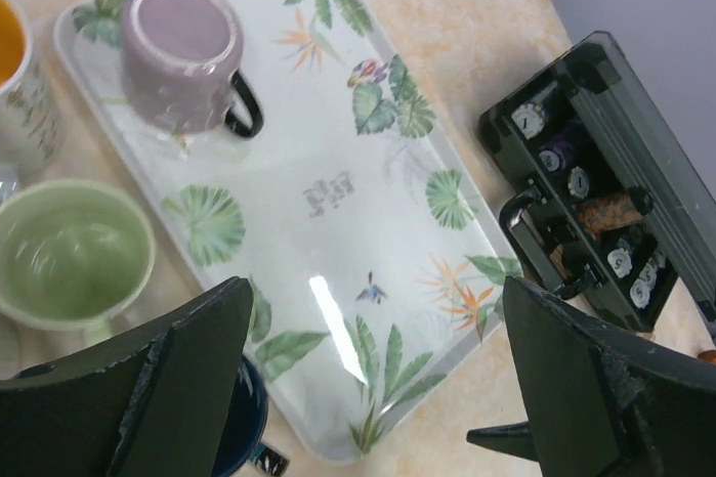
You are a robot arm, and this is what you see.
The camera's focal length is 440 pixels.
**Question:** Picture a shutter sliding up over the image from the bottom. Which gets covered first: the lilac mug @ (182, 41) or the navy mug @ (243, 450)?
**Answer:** the navy mug

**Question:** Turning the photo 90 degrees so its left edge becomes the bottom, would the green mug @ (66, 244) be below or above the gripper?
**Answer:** below

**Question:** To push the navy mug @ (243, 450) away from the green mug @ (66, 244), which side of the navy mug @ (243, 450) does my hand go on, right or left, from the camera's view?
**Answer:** left

